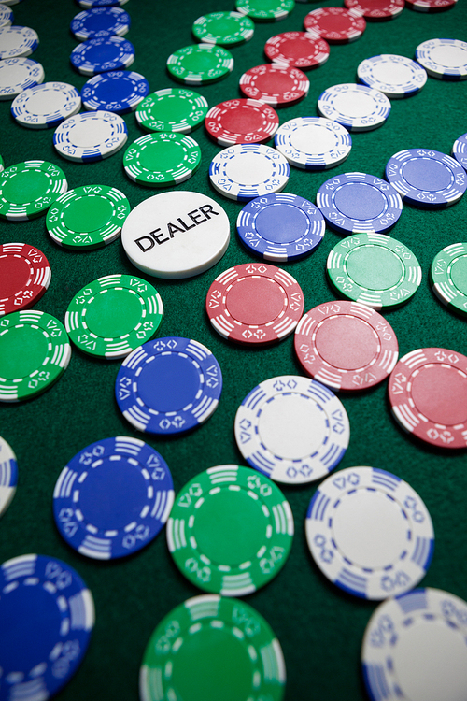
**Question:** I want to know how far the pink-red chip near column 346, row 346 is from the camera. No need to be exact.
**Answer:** around 21 cm

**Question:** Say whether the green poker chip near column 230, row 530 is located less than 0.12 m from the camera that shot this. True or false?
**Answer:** false

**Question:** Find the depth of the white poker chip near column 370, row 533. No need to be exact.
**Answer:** around 17 cm

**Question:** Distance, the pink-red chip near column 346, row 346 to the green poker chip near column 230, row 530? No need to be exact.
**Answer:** around 8 cm

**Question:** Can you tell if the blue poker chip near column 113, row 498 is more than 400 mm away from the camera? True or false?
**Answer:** false

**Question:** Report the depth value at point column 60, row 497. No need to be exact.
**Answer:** around 18 cm

